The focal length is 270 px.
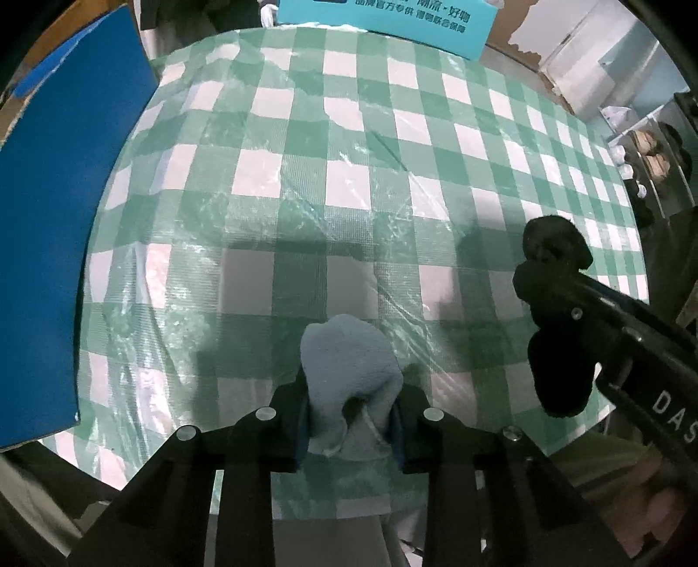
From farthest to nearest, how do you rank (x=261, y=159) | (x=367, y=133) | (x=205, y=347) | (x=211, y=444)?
(x=367, y=133), (x=261, y=159), (x=205, y=347), (x=211, y=444)

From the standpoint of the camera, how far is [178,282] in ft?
0.404

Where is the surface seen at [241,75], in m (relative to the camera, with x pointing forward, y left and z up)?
(0.149, 0.085, 0.176)

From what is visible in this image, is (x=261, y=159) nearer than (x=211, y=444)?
No

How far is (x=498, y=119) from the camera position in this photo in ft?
0.666

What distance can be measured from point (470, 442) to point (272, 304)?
4.50 inches

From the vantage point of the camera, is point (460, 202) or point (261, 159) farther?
point (460, 202)

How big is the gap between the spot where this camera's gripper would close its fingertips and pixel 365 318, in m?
0.031

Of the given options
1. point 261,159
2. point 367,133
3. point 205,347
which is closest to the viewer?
point 205,347

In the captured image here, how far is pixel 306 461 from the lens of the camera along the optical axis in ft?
0.389

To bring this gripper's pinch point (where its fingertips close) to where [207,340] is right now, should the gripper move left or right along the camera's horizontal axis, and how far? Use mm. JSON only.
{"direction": "left", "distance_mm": 73}

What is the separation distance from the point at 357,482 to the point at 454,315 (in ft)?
0.380

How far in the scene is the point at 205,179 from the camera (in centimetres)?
13.5

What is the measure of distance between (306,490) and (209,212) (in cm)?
16.3

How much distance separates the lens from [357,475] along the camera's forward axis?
12.0 cm

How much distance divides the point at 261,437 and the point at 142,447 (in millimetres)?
113

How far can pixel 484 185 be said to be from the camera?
0.617 feet

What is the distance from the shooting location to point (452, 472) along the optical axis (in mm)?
53

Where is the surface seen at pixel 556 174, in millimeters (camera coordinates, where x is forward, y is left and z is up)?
(212, -236, 135)

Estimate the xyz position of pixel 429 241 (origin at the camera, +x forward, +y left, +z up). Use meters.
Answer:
(0.168, -0.054, 0.034)

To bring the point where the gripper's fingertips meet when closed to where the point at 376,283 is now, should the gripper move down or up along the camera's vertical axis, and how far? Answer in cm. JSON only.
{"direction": "up", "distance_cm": 4.1}

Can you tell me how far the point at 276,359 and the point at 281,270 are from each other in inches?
1.90

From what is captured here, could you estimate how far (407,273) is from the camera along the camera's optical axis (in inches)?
6.33

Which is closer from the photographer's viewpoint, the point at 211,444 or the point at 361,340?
the point at 211,444

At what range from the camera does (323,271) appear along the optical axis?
151 mm

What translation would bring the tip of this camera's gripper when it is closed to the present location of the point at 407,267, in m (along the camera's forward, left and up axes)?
(0.031, -0.037, 0.051)

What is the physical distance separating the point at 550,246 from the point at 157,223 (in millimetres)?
205
